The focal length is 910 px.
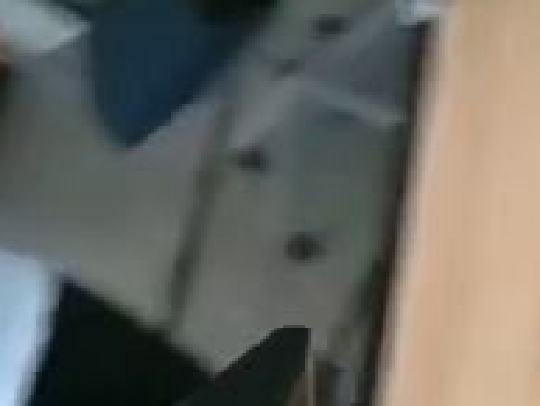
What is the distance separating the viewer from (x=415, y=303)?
504mm

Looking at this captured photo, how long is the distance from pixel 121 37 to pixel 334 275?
0.649 metres

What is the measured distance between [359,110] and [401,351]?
1.504 m

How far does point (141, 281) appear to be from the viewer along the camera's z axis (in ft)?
8.022

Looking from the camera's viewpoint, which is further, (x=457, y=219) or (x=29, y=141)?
(x=29, y=141)

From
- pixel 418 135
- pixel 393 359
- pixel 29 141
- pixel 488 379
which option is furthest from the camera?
pixel 29 141

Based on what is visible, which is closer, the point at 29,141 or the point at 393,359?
the point at 393,359

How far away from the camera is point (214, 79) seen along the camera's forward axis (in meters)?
1.690

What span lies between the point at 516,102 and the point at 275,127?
174.8 cm

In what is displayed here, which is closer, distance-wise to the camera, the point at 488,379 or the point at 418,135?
the point at 488,379

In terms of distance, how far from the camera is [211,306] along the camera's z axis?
84.51 inches

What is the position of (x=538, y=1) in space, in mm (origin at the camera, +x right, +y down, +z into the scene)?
(165, -123, 542)

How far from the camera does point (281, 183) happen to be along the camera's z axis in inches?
84.96

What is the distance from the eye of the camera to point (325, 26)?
2.214 meters

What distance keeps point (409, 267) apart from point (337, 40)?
5.464 feet

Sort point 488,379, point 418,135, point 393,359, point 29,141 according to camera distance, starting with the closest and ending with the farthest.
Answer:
point 488,379, point 393,359, point 418,135, point 29,141

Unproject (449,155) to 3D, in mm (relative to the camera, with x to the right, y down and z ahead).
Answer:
(109, -29, 541)

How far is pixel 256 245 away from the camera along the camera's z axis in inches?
83.62

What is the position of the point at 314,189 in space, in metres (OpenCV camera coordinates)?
(0.107, -0.031, 2.050)

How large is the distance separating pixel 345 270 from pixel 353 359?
134.1 cm

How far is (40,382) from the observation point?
843mm

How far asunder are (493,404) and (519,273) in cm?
7.0

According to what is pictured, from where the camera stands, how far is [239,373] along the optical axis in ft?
0.298
